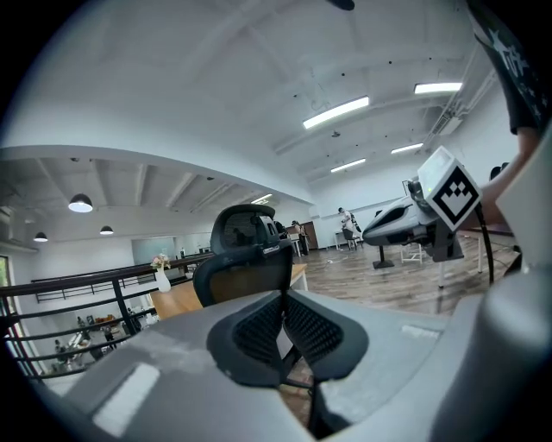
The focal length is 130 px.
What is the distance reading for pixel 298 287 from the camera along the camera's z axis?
1.198m

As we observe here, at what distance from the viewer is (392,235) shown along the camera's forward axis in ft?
0.455

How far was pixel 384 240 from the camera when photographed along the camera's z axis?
0.500 ft
